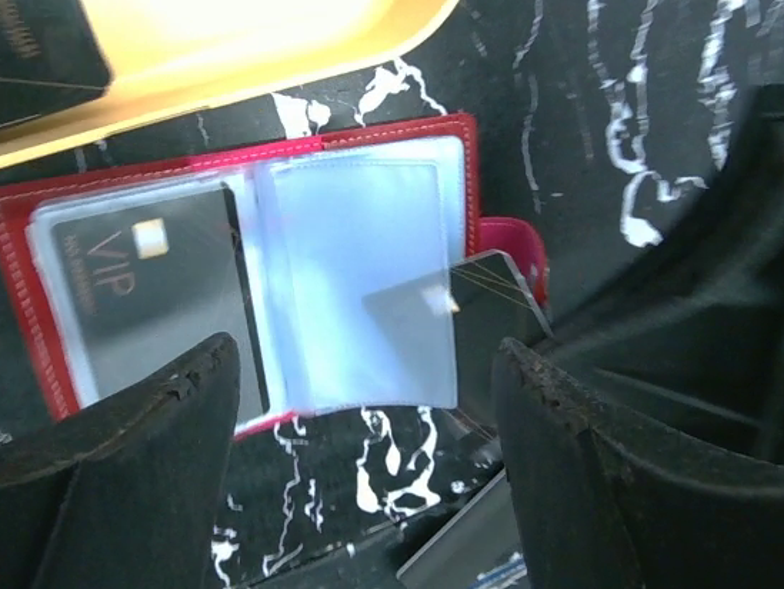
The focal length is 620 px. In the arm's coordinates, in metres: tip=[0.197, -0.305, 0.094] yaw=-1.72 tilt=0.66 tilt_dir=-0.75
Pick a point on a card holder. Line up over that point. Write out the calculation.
Card holder: at (343, 262)
Spot straight below the gripper: (285, 265)
Error right in the picture ~ 0.021 m
Error up in the picture ~ -0.002 m
Picture right, in the arm's axes = (cos(yaw), sin(yaw)) = (cos(-1.72), sin(-1.72)) = (-0.149, -0.989)
Picture up, in the arm's axes = (-sin(yaw), cos(yaw)) = (0.989, -0.149)
Move = error right * picture right + error up * picture up = 0.021 * (-0.149, -0.989) + (-0.002) * (0.989, -0.149) = (-0.005, -0.020) m
Goal = tip + move = (0.197, -0.305) + (-0.005, -0.020) = (0.192, -0.325) m
Distance to move = sqrt((-0.005)**2 + (-0.020)**2) = 0.021 m
Already lined up (within 0.02 m)? 0.021 >= 0.02, so no
